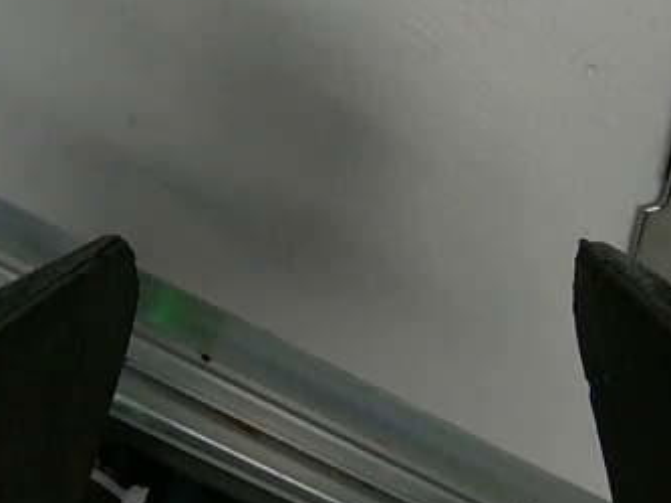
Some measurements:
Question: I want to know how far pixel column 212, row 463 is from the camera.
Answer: Roughly 30.7 centimeters.

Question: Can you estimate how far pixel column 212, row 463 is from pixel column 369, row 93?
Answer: Around 15.5 centimeters, point to point.

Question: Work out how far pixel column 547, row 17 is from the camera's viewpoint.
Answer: The depth is 22.4 centimeters.

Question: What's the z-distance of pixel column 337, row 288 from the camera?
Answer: Maybe 27.0 centimeters.

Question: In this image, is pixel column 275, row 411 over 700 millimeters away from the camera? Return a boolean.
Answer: false

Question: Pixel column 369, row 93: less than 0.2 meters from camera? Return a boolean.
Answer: false

